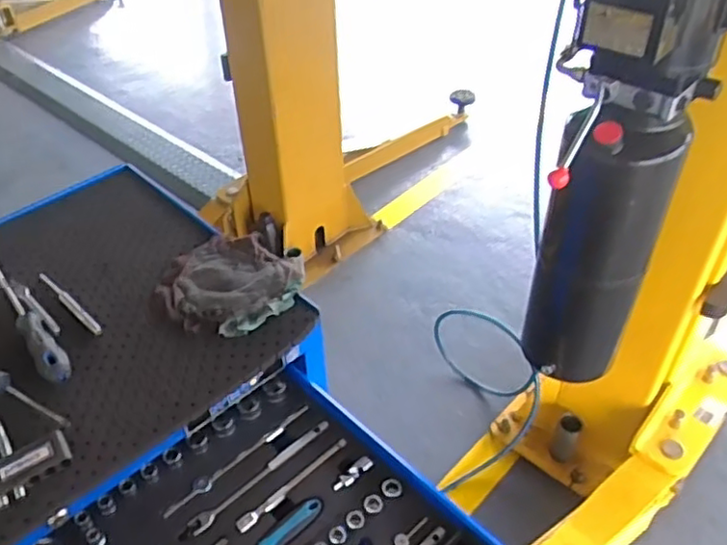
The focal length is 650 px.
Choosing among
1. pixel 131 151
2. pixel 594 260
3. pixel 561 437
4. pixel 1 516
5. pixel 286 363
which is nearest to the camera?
pixel 1 516

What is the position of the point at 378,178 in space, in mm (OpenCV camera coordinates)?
(58, -368, 2575)

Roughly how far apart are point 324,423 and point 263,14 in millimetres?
1247

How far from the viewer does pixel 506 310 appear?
2.121 metres

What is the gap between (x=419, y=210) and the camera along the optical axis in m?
2.454

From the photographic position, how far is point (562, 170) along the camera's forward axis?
96.8 centimetres

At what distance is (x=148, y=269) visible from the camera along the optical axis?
0.814 meters

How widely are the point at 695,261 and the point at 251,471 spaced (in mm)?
938

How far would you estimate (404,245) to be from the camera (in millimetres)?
2299

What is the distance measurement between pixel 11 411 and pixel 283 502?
0.961 feet

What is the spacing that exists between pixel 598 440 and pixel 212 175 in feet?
5.758

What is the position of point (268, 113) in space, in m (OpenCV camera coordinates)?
(-0.269, -0.448, 1.825)

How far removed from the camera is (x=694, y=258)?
123.4 centimetres

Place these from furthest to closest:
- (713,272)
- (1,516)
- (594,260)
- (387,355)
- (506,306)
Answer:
(506,306) > (387,355) > (713,272) > (594,260) > (1,516)

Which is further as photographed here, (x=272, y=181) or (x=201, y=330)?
(x=272, y=181)

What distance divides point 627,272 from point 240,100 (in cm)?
118.2

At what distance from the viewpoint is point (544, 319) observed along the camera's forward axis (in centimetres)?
124.7

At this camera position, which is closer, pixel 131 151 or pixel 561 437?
pixel 561 437

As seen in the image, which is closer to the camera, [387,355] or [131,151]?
[387,355]

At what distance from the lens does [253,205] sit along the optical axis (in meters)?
2.100

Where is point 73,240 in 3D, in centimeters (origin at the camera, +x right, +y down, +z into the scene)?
(-39.0, -4.4, 85.6)

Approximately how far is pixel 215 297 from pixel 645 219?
68.9 centimetres

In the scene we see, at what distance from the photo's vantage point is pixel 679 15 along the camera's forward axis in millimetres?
874
